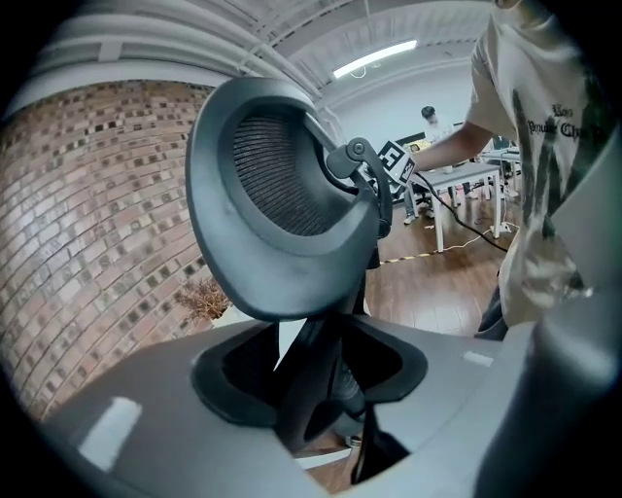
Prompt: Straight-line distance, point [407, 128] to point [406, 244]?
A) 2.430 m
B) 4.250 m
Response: A)

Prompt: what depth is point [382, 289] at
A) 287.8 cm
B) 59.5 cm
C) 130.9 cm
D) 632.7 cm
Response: C)

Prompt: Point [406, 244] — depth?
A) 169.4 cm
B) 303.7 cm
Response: A)

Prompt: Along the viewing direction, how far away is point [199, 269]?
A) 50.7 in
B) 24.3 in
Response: B)

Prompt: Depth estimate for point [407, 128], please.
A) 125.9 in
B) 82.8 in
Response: B)

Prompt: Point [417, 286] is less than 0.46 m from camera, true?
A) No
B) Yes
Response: A)

